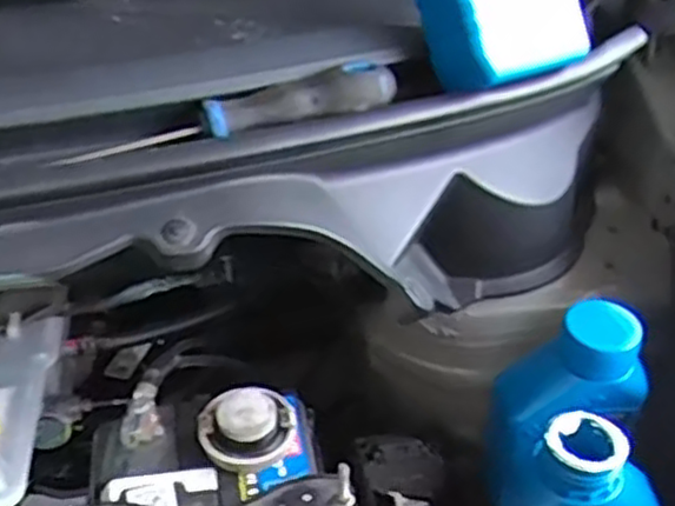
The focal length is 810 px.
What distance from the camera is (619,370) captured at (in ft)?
1.423

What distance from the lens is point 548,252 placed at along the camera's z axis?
0.529 meters

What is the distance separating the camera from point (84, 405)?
25.20 inches

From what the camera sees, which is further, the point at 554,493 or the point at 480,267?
the point at 480,267

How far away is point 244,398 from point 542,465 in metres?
0.172

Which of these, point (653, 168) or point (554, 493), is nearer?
point (554, 493)

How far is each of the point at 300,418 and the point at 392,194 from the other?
0.470ft

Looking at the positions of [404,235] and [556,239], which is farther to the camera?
[556,239]

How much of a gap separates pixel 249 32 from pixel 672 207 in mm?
328

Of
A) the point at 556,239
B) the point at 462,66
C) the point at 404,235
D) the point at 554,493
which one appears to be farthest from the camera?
the point at 556,239

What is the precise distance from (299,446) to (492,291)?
0.166 meters

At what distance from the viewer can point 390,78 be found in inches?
15.84

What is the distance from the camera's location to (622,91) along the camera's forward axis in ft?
1.920

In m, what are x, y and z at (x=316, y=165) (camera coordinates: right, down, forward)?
(-0.012, -0.048, 0.448)

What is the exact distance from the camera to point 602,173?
64.2 centimetres

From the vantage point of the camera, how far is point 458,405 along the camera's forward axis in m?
0.574

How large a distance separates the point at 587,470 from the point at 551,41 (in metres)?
0.236

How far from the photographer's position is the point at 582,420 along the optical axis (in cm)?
38.6

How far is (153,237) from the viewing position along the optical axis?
15.31 inches

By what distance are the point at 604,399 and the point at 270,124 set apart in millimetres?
232

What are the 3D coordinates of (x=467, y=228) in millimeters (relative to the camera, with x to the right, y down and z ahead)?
(83, -16, 525)

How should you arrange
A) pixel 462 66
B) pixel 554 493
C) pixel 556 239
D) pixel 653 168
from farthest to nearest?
pixel 653 168
pixel 556 239
pixel 462 66
pixel 554 493

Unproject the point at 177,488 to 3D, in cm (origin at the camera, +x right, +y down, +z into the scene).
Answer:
(-8.8, 13.0, 44.6)
